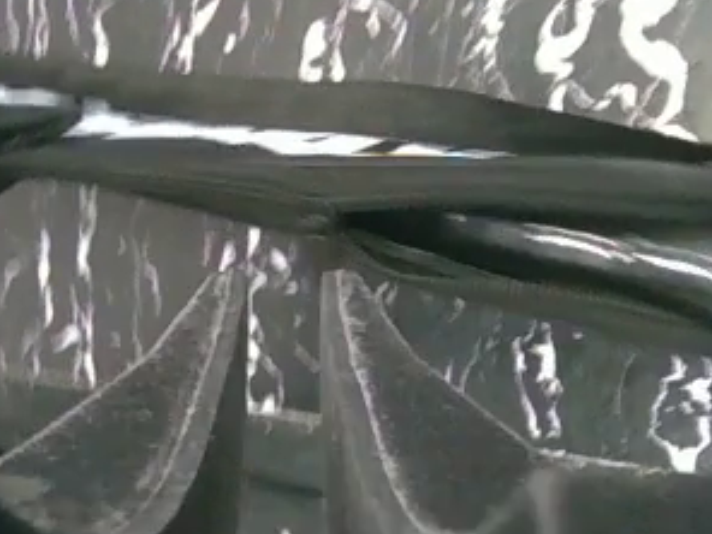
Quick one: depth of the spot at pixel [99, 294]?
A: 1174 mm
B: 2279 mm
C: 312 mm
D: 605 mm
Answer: D
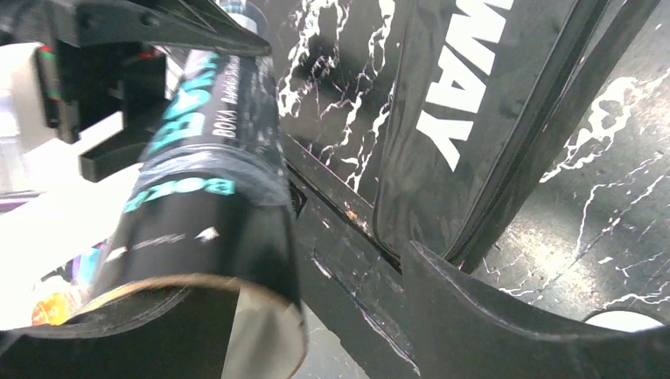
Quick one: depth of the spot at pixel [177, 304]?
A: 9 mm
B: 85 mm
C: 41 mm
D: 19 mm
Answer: B
